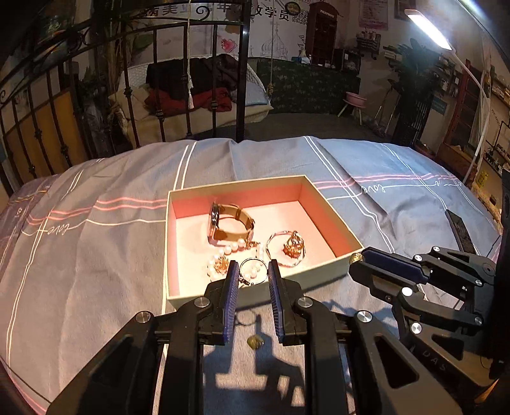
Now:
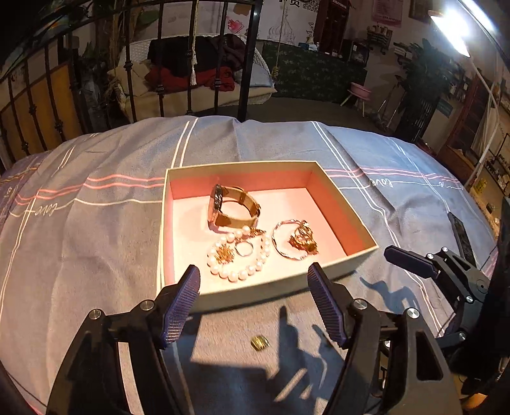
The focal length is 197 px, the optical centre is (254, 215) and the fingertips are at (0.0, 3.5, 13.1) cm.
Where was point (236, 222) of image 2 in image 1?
[231, 236]
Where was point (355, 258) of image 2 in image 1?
[341, 260]
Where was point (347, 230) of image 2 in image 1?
[336, 237]
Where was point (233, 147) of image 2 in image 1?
[229, 167]
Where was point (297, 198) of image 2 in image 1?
[290, 210]
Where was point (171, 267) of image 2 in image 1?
[176, 277]
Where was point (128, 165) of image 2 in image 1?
[134, 188]
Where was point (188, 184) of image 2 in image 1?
[189, 203]
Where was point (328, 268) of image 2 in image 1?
[313, 270]
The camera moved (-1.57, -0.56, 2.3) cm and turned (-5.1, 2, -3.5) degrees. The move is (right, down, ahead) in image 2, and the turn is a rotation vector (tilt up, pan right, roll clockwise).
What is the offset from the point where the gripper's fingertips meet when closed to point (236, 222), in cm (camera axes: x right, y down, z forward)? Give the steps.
In image 1: (231, 236)
Lens distortion: too large to triangulate
Estimated depth: about 20.6 cm
Right of the camera = (x - centre x) * depth / focal length = (236 - 254) * 20.6 / 197 = -1.9 cm
Down from the camera = (y - centre y) * depth / focal length = (222 - 215) * 20.6 / 197 = 0.7 cm
From the fingertips = (right, down, depth) - fingertips = (-1.9, 0.7, 20.6) - (0.0, 3.5, 13.1) = (-1.9, -2.8, 7.5) cm
Would the fingertips close on that exact spot? no
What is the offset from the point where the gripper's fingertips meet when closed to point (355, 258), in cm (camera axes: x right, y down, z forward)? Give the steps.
In image 1: (341, 260)
Lens distortion: too large to triangulate
Estimated depth: about 16.3 cm
Right of the camera: about 9.4 cm
Down from the camera: about 4.0 cm
From the fingertips = (right, down, depth) - fingertips = (9.4, 4.0, 16.3) - (0.0, 3.5, 13.1) = (9.4, 0.5, 3.2) cm
Would the fingertips close on that exact spot? no
